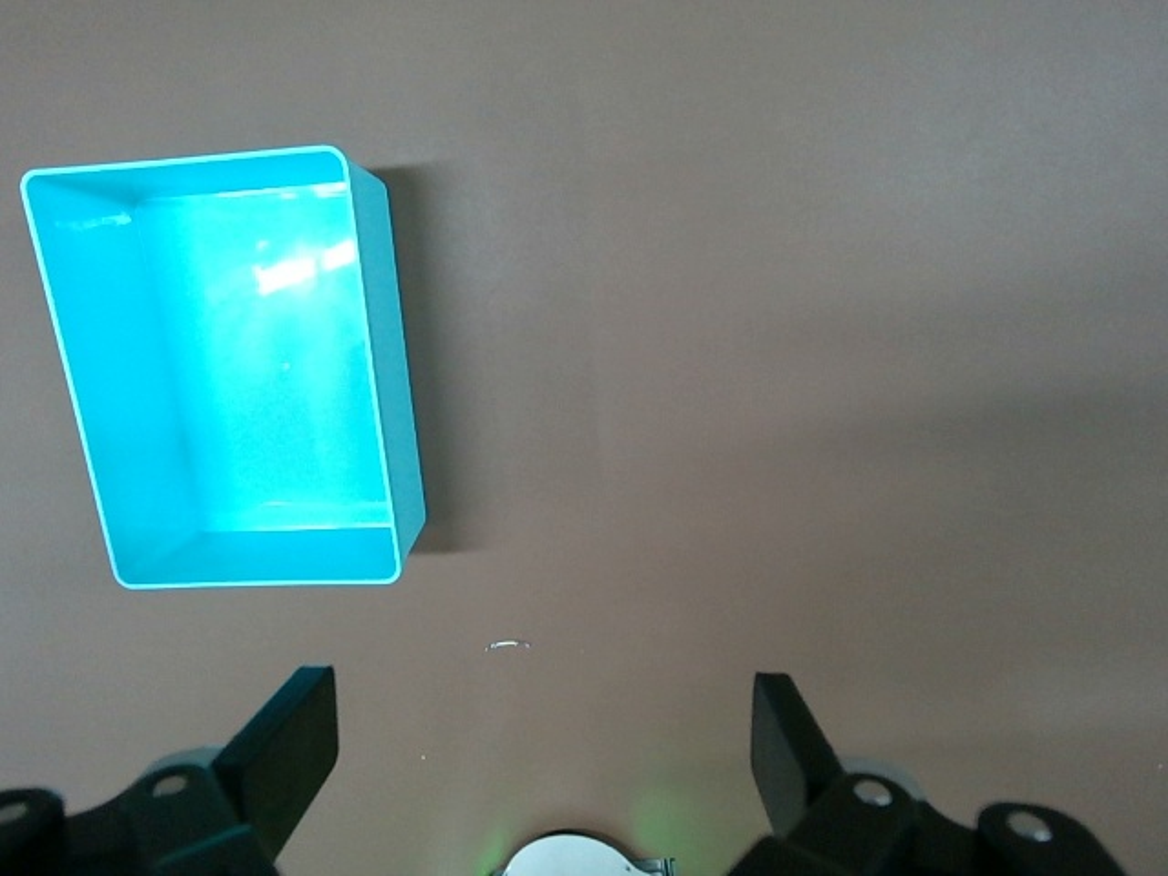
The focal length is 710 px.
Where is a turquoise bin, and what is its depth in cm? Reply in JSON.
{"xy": [221, 287], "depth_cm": 60.5}
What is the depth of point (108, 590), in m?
0.685
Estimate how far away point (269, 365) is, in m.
0.619
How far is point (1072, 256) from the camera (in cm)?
54.9
